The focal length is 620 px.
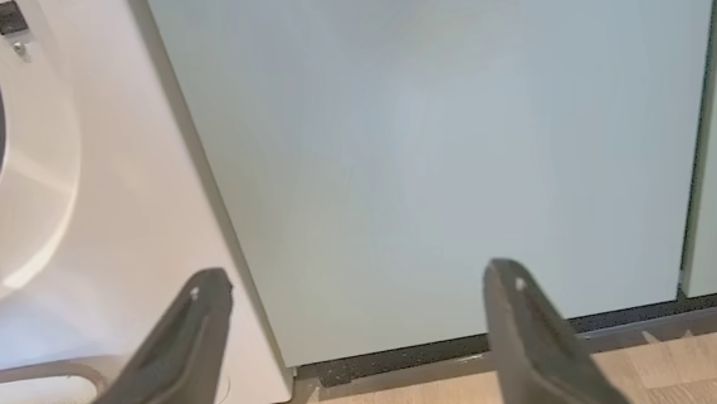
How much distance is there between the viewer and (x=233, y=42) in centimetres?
45.8

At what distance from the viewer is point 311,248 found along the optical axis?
56.9cm

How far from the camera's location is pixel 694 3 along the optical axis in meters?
0.459

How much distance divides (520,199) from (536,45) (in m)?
0.143

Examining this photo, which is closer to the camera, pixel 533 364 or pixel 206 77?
pixel 533 364

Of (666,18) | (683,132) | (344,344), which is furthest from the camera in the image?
(344,344)

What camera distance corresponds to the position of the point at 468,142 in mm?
516

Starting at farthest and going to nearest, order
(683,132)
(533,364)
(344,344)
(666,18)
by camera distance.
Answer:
(344,344), (683,132), (666,18), (533,364)

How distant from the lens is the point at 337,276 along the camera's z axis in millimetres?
588

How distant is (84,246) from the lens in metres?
0.555

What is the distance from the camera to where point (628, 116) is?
20.13 inches

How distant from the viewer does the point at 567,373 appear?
0.261 ft

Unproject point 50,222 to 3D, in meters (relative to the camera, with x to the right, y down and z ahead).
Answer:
(-0.279, 0.019, 0.555)

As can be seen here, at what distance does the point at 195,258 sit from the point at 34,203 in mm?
150

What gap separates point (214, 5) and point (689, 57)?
0.370 m

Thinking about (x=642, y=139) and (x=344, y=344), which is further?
(x=344, y=344)

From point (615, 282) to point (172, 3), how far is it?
48.5 cm

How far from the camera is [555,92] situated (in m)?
0.496

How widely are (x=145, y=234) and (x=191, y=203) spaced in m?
0.057

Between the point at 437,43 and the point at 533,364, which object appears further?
the point at 437,43

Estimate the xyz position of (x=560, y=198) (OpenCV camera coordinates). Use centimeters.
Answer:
(18.2, -0.3, 55.3)

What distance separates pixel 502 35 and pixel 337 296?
28.9 centimetres

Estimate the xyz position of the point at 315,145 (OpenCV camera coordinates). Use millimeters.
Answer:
(-36, -46, 509)
